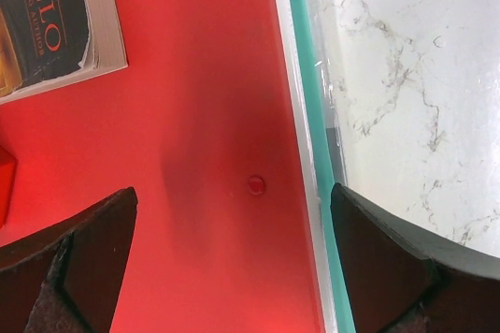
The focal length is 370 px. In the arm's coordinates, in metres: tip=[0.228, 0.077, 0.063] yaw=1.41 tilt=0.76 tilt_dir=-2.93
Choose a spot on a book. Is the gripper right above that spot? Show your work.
Book: pixel (26, 25)
Where the gripper would land: (240, 187)
Offset right in the image ≈ -0.106 m
Offset up in the image ≈ 0.073 m
Image right, in the arm's axes = (cos(yaw), sin(yaw)) = (cos(1.41), sin(1.41)) = (0.160, 0.987)
Image up, in the arm's axes = (-sin(yaw), cos(yaw)) = (-0.987, 0.160)
Move = offset right × image right + offset up × image up = -0.106 × (0.160, 0.987) + 0.073 × (-0.987, 0.160) = (-0.089, -0.093) m
Goal = tip + move = (0.228, 0.077) + (-0.089, -0.093) = (0.139, -0.016) m
Distance to move = √((-0.089)² + (-0.093)²) = 0.129 m
Lined up (within 0.02 m)? 0.129 ≥ 0.02, so no
